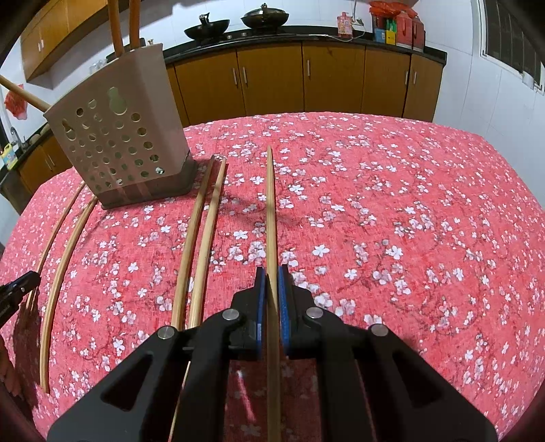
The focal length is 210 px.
[request] how far away is the spot at column 315, row 240 from the camera in this shot
(in cm) Roughly is fine.
[reply] The spot at column 315, row 240 lies at roughly 15cm from the camera.
[request] Find which of the spot at column 396, row 317 and the spot at column 227, row 93 lies farther from the camera.
[reply] Out of the spot at column 396, row 317 and the spot at column 227, row 93, the one further from the camera is the spot at column 227, row 93.
[request] Tell me the distance from the viewpoint to the spot at column 269, row 197. (in cm) Roughly is fine.
[reply] The photo places the spot at column 269, row 197 at a depth of 18cm.
[request] Given the spot at column 385, row 107 and the spot at column 215, row 253, return the one farther from the camera.
[reply] Of the spot at column 385, row 107 and the spot at column 215, row 253, the one sitting further away is the spot at column 385, row 107.
